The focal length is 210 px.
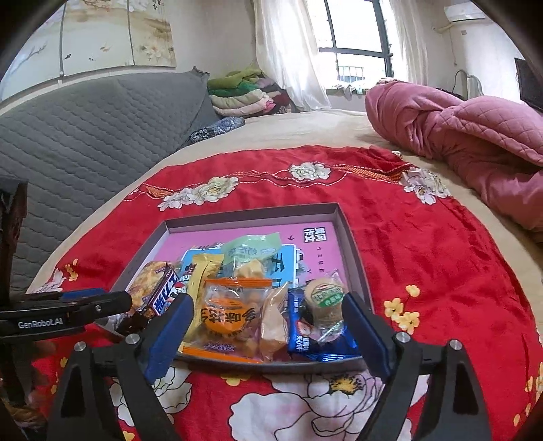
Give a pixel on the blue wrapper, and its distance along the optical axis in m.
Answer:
[317, 339], 0.144 m

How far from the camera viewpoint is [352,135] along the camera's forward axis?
0.748 m

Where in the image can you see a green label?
(324, 300)

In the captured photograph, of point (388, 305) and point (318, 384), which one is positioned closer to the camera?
point (318, 384)

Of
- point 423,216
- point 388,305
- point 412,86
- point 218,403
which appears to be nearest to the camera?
point 218,403

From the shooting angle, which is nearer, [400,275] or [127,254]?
[400,275]

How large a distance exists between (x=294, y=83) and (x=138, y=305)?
269.3 centimetres

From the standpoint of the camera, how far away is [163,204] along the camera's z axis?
0.457m

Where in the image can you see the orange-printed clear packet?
[231,315]

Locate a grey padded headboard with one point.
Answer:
(85, 129)

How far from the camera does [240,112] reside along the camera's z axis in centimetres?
157.5

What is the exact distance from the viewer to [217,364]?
142 mm

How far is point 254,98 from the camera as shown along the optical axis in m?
1.528

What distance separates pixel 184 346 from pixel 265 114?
1.884 m

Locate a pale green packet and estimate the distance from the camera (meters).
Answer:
[251,249], 0.242 meters

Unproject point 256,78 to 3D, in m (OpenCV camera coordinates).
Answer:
(-0.123, -1.531, 1.581)

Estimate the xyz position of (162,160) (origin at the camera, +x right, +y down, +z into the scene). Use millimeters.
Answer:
(-511, -369, 861)

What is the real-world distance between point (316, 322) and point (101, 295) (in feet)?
0.573

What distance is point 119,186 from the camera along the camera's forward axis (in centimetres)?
68.7

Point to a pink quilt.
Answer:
(468, 136)

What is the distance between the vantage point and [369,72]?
2324 mm

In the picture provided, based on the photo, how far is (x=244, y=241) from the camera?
0.250m

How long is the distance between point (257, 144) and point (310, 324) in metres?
0.750
